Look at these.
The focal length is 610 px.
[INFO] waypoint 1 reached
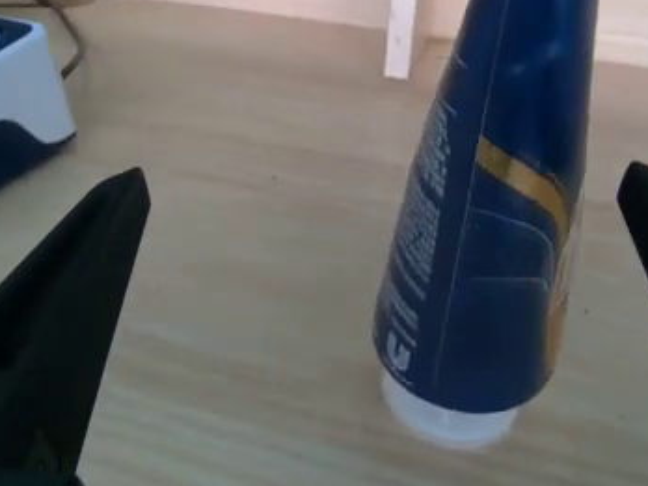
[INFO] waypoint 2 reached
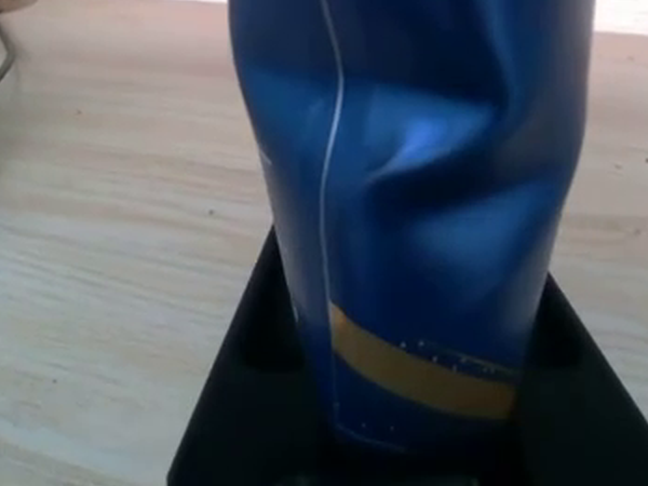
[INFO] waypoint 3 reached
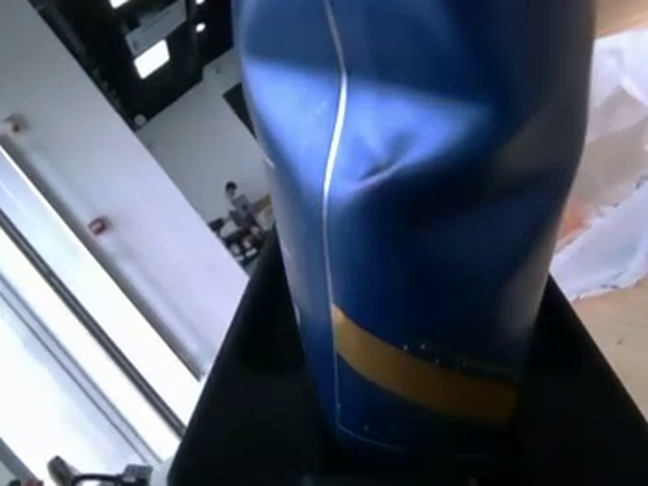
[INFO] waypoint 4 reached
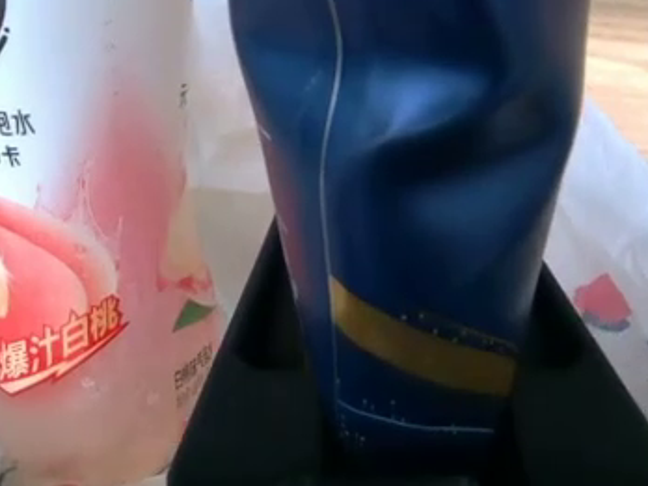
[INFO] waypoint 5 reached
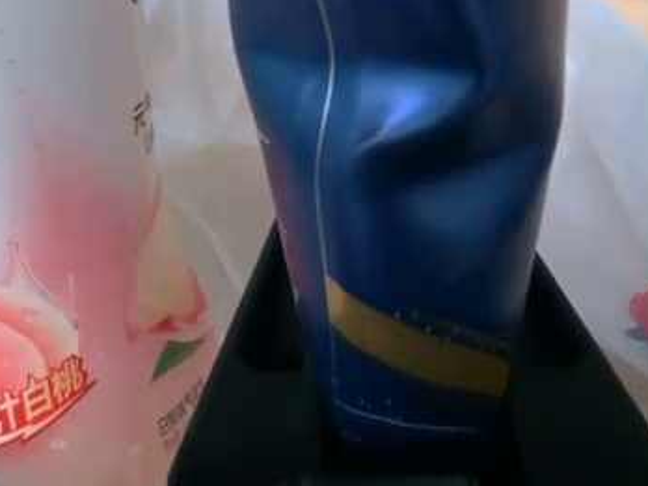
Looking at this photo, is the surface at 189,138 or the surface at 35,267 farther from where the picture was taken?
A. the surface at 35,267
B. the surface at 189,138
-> B
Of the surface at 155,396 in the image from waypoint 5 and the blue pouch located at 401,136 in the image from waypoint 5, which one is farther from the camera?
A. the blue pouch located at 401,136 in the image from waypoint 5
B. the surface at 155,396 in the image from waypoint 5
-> B
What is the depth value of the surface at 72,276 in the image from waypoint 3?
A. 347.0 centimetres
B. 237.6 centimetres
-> A
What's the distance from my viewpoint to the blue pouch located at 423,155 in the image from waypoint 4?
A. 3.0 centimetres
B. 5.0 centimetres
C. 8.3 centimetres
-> B
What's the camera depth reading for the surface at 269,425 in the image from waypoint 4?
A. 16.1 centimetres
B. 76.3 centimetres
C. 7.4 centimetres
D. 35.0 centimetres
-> C
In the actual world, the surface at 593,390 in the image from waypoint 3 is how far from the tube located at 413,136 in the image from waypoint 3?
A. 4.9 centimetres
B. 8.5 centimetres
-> A
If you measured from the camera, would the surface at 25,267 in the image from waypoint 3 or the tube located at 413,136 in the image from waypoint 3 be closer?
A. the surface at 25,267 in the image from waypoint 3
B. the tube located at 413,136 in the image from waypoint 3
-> B
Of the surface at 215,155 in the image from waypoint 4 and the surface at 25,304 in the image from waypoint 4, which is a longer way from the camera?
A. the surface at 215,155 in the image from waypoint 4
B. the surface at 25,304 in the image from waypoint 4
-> A
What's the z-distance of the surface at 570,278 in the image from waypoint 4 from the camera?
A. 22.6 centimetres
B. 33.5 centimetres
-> A
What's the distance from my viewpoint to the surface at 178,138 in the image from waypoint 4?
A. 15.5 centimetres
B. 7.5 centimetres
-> A
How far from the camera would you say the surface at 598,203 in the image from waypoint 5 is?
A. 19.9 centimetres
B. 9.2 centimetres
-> A
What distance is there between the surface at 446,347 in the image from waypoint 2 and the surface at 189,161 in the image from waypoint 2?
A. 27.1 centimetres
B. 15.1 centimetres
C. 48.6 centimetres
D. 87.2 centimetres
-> A
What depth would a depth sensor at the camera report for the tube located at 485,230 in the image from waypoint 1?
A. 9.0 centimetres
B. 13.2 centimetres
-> B
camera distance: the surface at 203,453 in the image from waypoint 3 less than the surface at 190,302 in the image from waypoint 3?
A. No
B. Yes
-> B
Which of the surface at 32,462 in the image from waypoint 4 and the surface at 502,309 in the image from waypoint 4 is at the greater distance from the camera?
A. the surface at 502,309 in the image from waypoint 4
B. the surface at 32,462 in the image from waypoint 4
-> B
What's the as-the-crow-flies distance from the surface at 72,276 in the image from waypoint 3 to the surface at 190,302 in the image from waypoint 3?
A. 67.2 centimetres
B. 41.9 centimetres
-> A
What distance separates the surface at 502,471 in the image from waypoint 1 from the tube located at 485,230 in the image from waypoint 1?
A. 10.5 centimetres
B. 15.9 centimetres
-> A
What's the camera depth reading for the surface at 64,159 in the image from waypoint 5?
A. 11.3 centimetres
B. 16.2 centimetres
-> A
